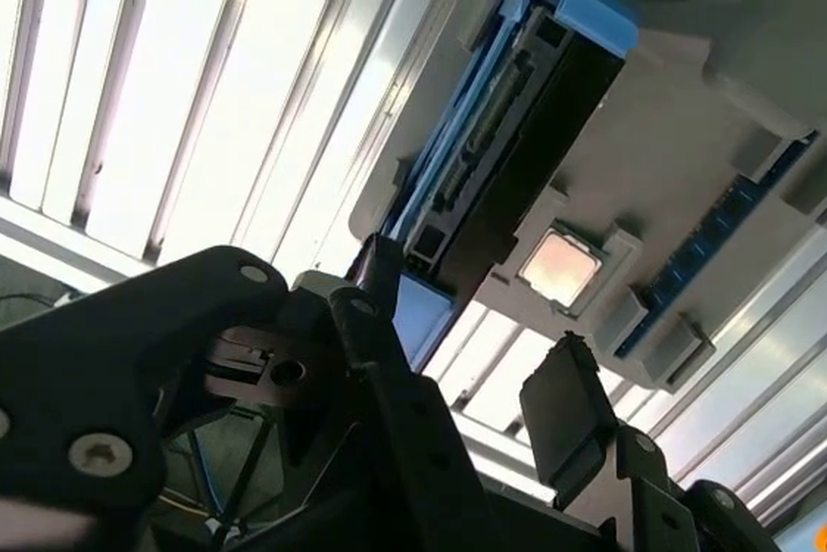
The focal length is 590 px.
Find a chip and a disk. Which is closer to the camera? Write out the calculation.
Chip: pixel (561, 270), depth ≈ 30.1 cm
Disk: pixel (534, 127), depth ≈ 13.5 cm
Compare the depths: 13.5 < 30.1
Closer: disk
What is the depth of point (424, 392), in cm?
9.1
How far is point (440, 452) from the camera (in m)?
0.081
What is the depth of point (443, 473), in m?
0.078
